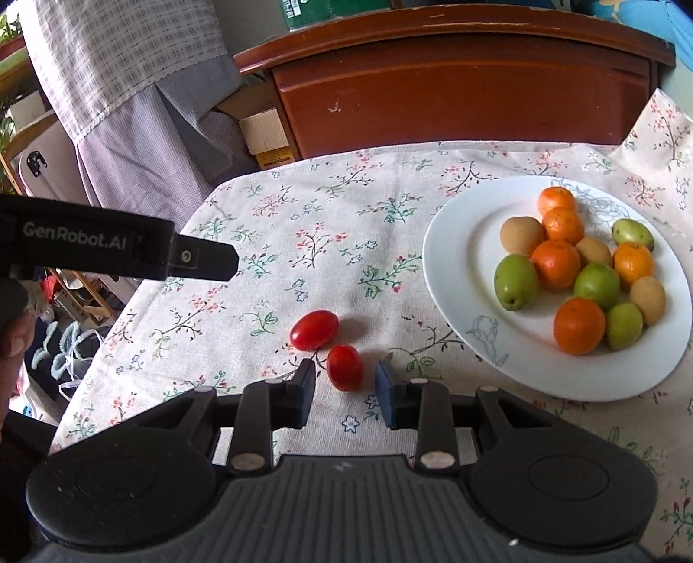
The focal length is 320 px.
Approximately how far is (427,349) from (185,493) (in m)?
0.150

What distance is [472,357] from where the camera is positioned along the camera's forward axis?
0.162 meters

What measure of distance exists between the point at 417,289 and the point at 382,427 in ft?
0.306

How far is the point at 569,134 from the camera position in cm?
25.4

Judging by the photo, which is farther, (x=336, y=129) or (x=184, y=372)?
(x=336, y=129)

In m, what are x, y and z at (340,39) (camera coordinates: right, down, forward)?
(-0.002, -0.240, 0.238)

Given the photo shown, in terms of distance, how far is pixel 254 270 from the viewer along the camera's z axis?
0.266m

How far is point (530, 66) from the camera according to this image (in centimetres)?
21.5

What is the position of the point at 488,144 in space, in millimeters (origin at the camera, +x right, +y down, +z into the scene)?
(157, -157, 295)

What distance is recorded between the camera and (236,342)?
0.215m

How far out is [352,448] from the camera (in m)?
0.146

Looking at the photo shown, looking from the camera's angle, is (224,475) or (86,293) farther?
(86,293)

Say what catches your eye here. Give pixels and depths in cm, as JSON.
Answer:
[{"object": "smaller tomato", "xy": [345, 366], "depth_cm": 16.4}, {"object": "larger tomato", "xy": [313, 330], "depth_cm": 18.6}, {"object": "flowered cloth", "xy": [302, 225], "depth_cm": 29.3}, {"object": "white plate", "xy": [458, 277], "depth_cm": 18.8}]

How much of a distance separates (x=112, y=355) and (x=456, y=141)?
0.403 meters

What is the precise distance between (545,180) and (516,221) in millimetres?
91

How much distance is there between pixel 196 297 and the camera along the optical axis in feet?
0.859

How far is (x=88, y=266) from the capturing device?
0.074m

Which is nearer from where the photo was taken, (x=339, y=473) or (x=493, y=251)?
(x=339, y=473)
